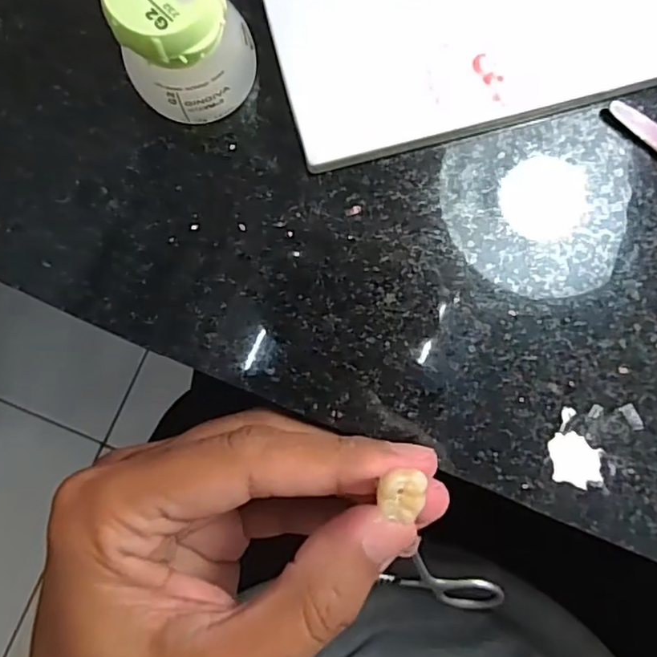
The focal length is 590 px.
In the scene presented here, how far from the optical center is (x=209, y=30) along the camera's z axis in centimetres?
12.1

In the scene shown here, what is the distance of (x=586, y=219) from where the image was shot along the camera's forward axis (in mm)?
163

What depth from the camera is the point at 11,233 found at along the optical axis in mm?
157

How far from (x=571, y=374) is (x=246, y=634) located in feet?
0.343

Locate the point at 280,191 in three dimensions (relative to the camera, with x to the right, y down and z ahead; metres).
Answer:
(-0.013, -0.038, 0.160)

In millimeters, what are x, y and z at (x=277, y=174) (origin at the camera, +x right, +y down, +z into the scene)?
(-14, -43, 160)

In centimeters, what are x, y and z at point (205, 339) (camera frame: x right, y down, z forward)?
(-3.3, 0.2, 16.1)

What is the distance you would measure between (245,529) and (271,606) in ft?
0.175

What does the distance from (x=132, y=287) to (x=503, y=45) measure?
11.8cm

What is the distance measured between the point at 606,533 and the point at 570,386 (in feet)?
0.132

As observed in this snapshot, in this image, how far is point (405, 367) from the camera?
0.163 m

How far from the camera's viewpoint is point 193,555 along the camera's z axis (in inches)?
7.56

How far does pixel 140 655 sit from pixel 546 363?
0.403 feet

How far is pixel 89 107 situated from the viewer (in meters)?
0.157

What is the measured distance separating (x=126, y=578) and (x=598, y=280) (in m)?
0.143

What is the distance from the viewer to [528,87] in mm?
149

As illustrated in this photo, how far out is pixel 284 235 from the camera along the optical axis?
161 millimetres

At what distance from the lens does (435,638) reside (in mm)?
389
